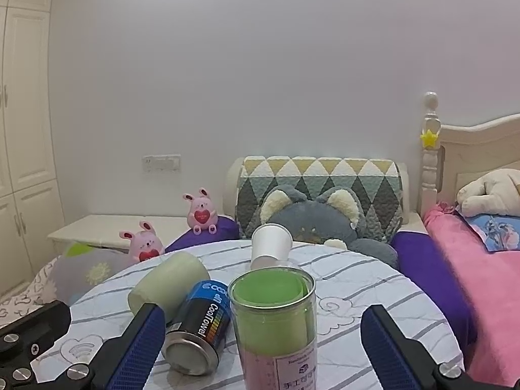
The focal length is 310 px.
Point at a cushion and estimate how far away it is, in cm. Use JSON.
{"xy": [375, 179], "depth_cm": 114.4}
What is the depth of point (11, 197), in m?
1.48
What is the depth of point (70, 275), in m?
1.17
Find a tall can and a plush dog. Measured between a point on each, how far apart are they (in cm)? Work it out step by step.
Tall can: pixel (276, 325), depth ≈ 21.1 cm
Plush dog: pixel (515, 193), depth ≈ 88.2 cm
Gap in the image plane ≈ 97.1 cm
Depth gap = 88.2 - 21.1 = 67.1 cm
Straight-line distance = √(gap in the image plane² + depth gap²) = √(97.1² + 67.1²) = 118.0 cm
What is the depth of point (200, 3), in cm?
119.8
